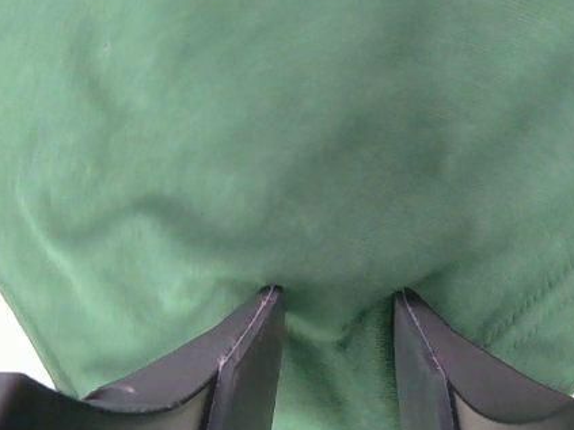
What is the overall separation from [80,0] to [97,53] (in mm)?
15

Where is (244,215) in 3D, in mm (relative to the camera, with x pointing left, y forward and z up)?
(12, 154, 0)

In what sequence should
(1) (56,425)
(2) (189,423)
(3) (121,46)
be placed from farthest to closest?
(3) (121,46) > (2) (189,423) > (1) (56,425)

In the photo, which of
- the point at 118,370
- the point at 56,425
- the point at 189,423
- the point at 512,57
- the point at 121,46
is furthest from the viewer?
the point at 118,370

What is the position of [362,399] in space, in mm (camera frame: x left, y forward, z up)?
(-22, 153, -54)

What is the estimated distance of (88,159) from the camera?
0.557 feet

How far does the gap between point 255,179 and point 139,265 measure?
0.050 meters

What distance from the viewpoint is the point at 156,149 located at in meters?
0.161

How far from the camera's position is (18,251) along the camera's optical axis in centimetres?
18.8

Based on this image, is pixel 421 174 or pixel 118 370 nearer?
pixel 421 174

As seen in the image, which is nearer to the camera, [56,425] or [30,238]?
[56,425]

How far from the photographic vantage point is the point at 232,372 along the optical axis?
86mm

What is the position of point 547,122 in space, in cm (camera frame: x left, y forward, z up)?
(-6.4, 12.4, 2.3)

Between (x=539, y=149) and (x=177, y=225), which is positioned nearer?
(x=539, y=149)

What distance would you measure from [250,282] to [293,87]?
0.187 feet

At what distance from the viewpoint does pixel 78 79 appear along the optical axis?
0.548ft

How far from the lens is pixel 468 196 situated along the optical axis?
13.3 centimetres

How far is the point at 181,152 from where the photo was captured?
158 millimetres

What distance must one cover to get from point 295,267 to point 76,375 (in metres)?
0.094

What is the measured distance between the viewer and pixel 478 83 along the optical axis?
12.8 cm

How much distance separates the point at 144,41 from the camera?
6.16 inches

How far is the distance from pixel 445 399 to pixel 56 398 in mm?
52

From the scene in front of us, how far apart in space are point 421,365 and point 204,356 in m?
0.038
